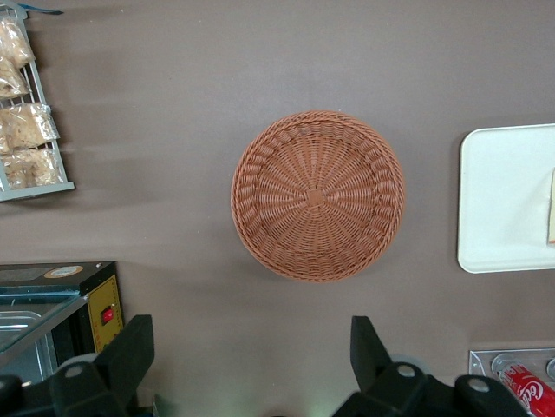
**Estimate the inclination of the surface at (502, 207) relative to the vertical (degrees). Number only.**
90

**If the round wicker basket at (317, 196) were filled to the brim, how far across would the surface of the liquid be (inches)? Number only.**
10.8

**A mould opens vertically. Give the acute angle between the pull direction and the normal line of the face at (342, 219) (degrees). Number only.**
1

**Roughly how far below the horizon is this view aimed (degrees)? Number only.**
80

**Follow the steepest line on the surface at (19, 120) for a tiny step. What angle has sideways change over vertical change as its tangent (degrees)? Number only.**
85

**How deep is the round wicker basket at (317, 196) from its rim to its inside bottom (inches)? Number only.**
1.8

